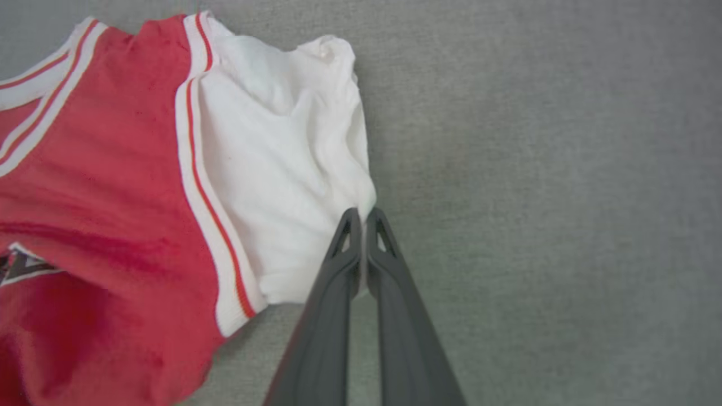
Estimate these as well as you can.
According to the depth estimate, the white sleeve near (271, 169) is 12.6 cm from the camera.
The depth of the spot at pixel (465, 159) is 13.1 cm.
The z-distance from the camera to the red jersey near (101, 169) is 13.4 cm.
